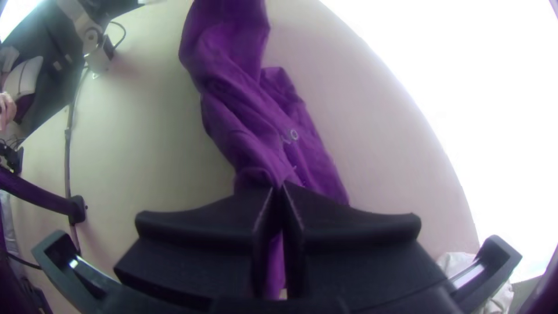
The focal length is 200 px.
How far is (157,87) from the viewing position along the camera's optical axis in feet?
1.029

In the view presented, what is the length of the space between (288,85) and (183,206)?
244mm

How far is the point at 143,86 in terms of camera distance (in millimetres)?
310

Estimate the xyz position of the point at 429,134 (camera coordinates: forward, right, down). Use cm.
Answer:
(36.9, 34.9, 0.3)

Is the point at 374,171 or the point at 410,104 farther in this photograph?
the point at 410,104

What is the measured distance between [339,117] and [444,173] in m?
0.288

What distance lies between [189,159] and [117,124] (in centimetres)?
16.6

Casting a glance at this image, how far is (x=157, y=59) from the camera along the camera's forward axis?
345mm

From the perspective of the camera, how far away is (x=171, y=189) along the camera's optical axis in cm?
24.1

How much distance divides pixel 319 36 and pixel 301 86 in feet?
0.624

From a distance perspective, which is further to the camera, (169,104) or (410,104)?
(410,104)

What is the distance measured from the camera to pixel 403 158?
12.79 inches

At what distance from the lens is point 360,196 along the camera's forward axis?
0.279 m

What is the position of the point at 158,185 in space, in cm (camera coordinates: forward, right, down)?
(23.9, -17.2, 7.5)

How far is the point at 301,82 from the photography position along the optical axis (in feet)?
1.201

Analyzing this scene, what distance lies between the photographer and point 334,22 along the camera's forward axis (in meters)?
0.505

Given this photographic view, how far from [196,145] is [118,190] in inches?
5.99

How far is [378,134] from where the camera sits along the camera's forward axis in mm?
341

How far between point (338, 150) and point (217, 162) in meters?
0.187

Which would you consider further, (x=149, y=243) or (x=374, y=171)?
(x=374, y=171)

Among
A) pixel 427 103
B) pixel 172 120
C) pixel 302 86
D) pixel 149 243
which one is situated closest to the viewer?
pixel 149 243

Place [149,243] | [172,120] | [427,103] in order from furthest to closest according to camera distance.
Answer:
[427,103], [172,120], [149,243]

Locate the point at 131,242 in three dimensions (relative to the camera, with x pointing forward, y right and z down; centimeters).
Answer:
(19.1, -21.0, 15.5)
